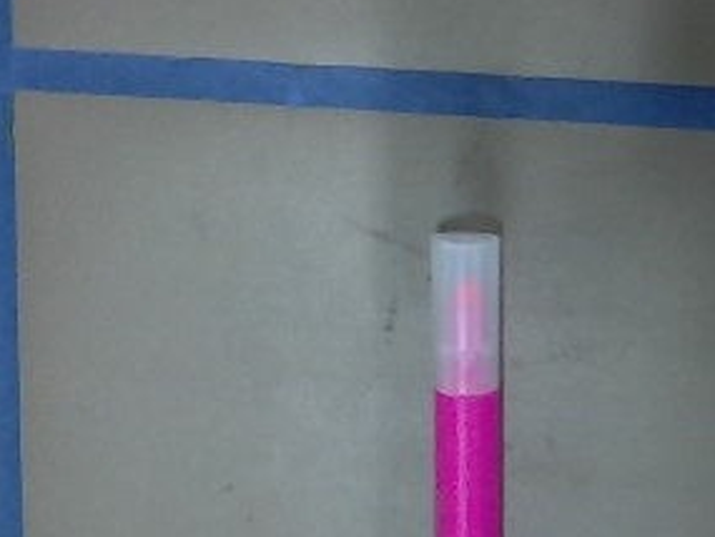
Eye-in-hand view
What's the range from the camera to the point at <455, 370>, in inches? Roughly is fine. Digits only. 11
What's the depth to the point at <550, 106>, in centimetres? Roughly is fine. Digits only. 26
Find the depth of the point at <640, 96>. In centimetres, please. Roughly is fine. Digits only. 26
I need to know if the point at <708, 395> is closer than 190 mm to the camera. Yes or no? no
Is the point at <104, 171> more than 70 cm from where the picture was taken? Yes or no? no
